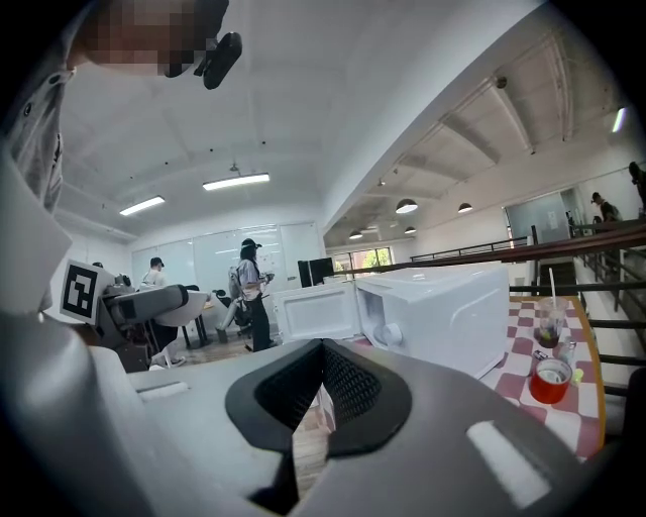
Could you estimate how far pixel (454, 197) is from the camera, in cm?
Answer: 426.9 centimetres.
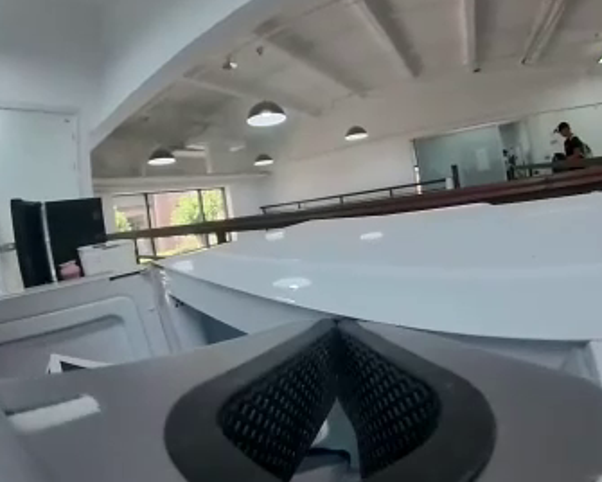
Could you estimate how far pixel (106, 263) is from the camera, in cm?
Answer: 122.8 centimetres.
